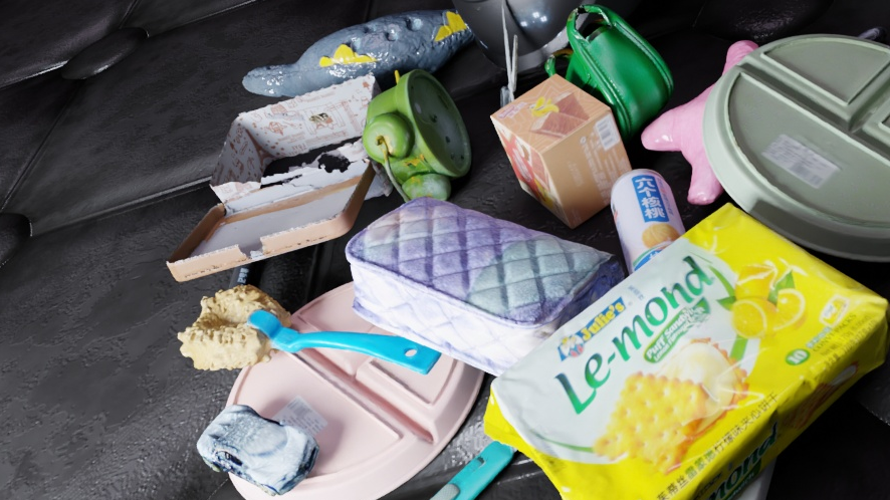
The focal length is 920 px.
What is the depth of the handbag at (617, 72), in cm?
86.2
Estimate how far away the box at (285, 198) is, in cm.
93.2
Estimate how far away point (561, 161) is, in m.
0.799
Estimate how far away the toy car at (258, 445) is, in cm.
67.9
